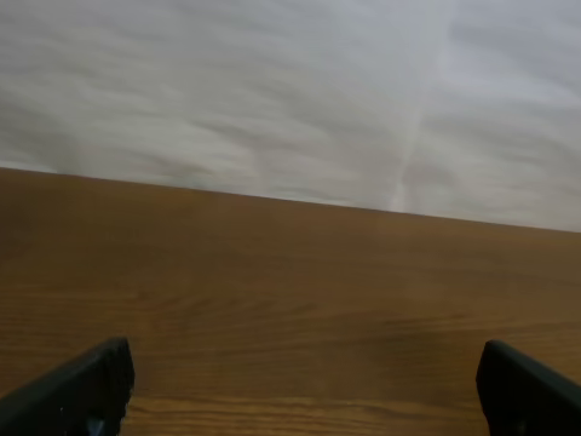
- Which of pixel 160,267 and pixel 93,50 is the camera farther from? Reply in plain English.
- I think pixel 93,50.
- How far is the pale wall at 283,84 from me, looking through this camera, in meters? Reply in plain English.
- The depth is 0.583 metres.
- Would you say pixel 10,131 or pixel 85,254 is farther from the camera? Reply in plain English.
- The more distant is pixel 10,131.
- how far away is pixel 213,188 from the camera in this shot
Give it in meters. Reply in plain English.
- Roughly 0.662 metres from the viewpoint.
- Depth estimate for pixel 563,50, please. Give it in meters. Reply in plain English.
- Somewhere near 0.578 metres.
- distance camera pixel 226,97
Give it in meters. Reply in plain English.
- Looks like 0.588 metres.
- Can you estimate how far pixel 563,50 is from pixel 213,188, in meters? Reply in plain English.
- That's roughly 0.584 metres.
